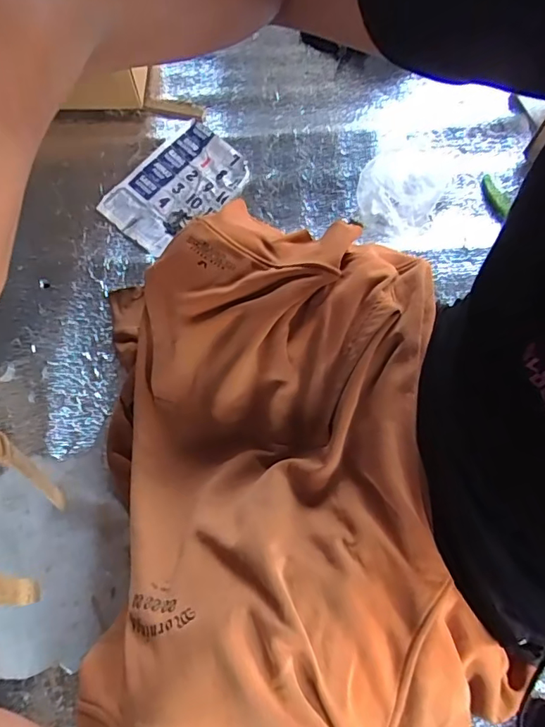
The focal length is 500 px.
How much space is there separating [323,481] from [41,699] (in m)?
0.410

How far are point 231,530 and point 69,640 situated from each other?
27.8 cm

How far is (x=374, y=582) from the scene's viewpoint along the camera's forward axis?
451mm

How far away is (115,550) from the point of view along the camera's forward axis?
0.647 m

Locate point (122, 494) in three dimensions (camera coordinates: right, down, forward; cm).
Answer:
(-19.8, 17.3, 65.8)

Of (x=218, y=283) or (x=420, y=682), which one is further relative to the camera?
(x=218, y=283)

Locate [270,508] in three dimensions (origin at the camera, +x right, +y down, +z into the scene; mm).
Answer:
(-2, 143, 494)

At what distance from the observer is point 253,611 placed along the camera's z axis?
42.9 cm

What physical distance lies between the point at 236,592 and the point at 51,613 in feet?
0.963

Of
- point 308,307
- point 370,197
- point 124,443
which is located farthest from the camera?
point 370,197

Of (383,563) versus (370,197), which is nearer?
(383,563)

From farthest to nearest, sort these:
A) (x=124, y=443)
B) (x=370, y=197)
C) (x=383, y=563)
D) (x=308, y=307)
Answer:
(x=370, y=197), (x=124, y=443), (x=308, y=307), (x=383, y=563)

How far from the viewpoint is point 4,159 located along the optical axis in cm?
10.9

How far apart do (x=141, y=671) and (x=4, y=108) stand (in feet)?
1.455

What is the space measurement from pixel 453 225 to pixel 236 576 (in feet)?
2.057

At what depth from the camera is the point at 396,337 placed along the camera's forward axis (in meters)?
0.545

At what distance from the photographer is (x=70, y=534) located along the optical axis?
0.633m

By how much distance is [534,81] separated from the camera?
403 millimetres

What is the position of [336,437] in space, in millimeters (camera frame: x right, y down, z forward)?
(67, 78, 524)

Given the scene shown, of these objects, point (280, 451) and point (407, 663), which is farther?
point (280, 451)

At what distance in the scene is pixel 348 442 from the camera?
530 millimetres

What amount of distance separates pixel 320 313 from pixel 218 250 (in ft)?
0.487

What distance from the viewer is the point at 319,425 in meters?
0.550
